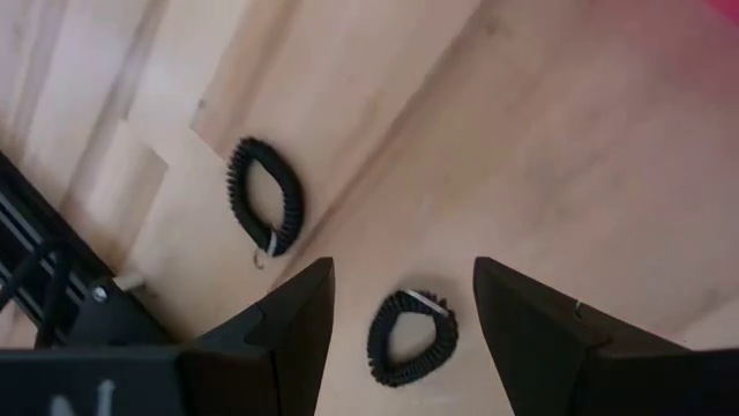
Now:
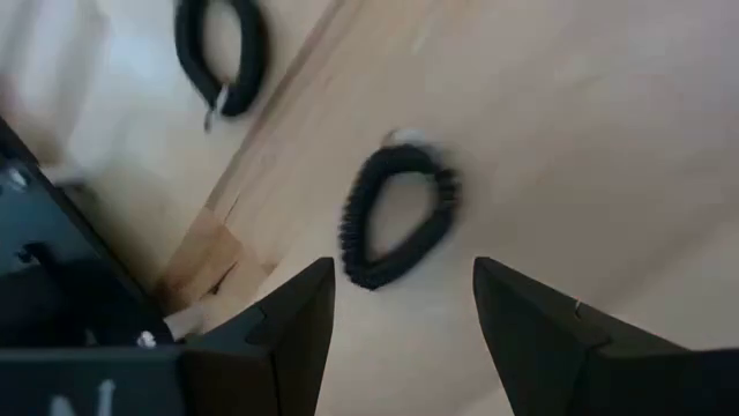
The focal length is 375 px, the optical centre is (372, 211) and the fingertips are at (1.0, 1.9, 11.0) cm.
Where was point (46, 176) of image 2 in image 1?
[118, 285]
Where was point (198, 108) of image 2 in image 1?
[247, 243]
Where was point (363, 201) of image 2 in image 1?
[384, 328]
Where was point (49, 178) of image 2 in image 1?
[120, 286]
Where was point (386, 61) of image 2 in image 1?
[396, 224]
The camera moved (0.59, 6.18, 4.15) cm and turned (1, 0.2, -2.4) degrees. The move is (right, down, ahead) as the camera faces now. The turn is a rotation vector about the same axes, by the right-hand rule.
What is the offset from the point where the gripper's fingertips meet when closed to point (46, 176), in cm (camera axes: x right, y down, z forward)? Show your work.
Match in image 1: (118, 285)
Lens distortion: small
Corrected for the turn = (118, 285) rotated by (-1, -0.2, 2.4) degrees = (112, 281)
Shift in y = 281 − 176 = 105 px
Pixels from centre = 281 − 211 = 70 px
Depth = (focal length × move down − pixels from centre × move ahead) ÷ shift = (375 × 6.18 − 70 × 4.15) ÷ 105 = (2317.5 − 290.5) ÷ 105 = 2027 ÷ 105 = 19.3 cm
Right of the camera ≈ -17.0 cm
Down from the camera ≈ -1.9 cm
From the fingertips = (right, down, depth) − fingertips = (-17.0, -1.9, 19.3) − (1.0, 1.9, 11.0) = (-18.0, -3.8, 8.3) cm
Is that point where the fingertips would close? no
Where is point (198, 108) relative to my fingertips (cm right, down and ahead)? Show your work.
Match in image 1: (247, 243)
Lens distortion: small
Corrected for the turn = (247, 243) rotated by (-1, -0.2, 2.4) degrees = (244, 244)
Shift in y = 244 − 108 = 136 px
Pixels from centre = 244 − 211 = 33 px
Depth = (focal length × move down − pixels from centre × move ahead) ÷ shift = (375 × 6.18 − 33 × 4.15) ÷ 136 = (2317.5 − 136.95) ÷ 136 = 2180.55 ÷ 136 = 16.0 cm
Right of the camera = (x − centre x) × depth ÷ focal length = (198 − 372) × 16.0 ÷ 375 = -7.4 cm
Down from the camera = (y − centre y) × depth ÷ focal length = (108 − 211) × 16.0 ÷ 375 = -4.4 cm
From the fingertips = (right, down, depth) − fingertips = (-7.4, -4.4, 16.0) − (1.0, 1.9, 11.0) = (-8.4, -6.3, 5.0) cm
Is that point where the fingertips would close? no
